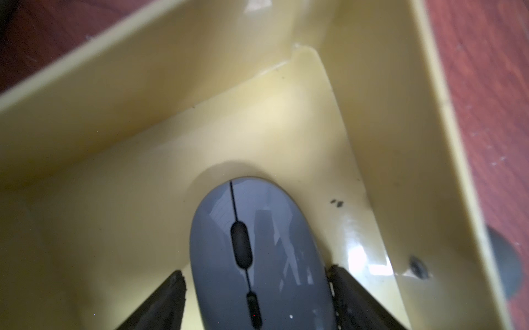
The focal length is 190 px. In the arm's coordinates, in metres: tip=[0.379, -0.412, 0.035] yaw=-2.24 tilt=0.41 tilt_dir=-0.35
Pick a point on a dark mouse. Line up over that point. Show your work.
Dark mouse: pixel (261, 284)
Going straight down, the gripper lands at: (260, 274)
Offset right in the picture: about 0.003 m
Offset up in the picture: about 0.003 m
Picture right, in the arm's axes = (cos(yaw), sin(yaw)) = (cos(-2.24), sin(-2.24)) = (-0.620, -0.784)
Picture up, in the arm's axes = (-sin(yaw), cos(yaw)) = (0.784, -0.620)
Move = offset right * picture right + offset up * picture up = 0.003 * (-0.620, -0.784) + 0.003 * (0.784, -0.620) = (0.000, -0.004) m
Target = tip + move = (0.379, -0.412) + (0.000, -0.004) = (0.379, -0.416) m
Distance to move = sqrt(0.000^2 + (-0.004)^2) = 0.004 m
Lined up to begin with (within 0.02 m)? 0.004 < 0.02, so yes
